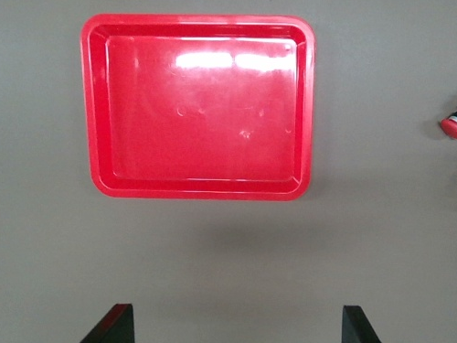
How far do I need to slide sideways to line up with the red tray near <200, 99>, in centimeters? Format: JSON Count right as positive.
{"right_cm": -8.3}
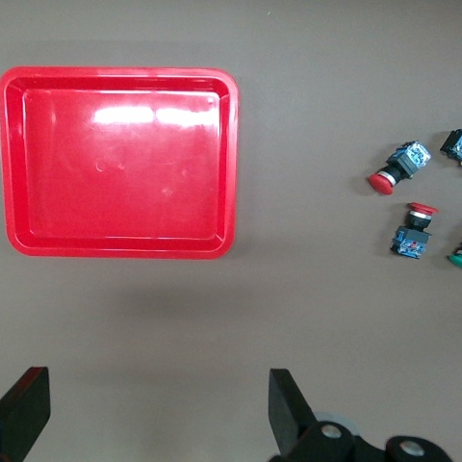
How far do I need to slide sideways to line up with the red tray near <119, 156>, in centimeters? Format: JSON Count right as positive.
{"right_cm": -8.5}
